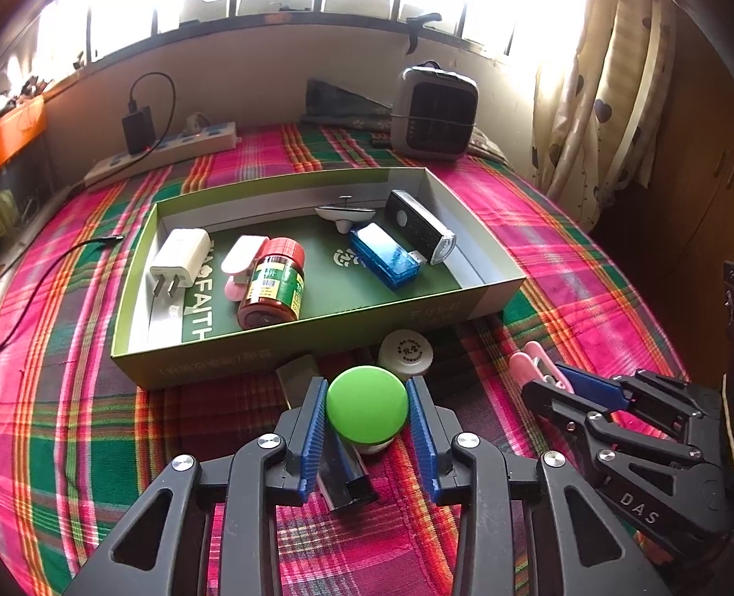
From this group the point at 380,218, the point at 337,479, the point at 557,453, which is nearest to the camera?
the point at 557,453

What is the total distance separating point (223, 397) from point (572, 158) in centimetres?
63.9

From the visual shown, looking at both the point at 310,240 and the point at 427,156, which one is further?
the point at 427,156

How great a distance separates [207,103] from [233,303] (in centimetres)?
42.7

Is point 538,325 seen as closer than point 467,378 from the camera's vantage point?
No

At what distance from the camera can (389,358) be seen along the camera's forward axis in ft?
0.458

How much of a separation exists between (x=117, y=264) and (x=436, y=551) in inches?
11.70

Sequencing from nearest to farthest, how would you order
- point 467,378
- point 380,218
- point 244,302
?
1. point 244,302
2. point 467,378
3. point 380,218

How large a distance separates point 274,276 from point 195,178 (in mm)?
243

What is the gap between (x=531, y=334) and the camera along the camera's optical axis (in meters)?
0.184

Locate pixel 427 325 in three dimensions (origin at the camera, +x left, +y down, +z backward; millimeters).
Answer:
(-35, 16, -167)

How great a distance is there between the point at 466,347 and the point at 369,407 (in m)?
0.088

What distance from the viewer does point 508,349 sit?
174 mm

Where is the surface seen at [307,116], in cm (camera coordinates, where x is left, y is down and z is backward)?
(10.4, -32.4, -44.0)

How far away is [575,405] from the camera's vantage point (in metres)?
0.113

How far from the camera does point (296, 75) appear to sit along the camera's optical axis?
1.247 ft

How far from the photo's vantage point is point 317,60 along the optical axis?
0.370 m

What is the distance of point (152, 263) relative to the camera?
15.7cm

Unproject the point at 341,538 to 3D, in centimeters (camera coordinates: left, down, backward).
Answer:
(1.1, 10.4, -9.5)

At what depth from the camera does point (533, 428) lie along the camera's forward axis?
0.139 meters

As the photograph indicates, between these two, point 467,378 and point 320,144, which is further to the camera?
point 320,144

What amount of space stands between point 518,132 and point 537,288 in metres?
0.586

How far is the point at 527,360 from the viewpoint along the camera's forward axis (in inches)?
5.66
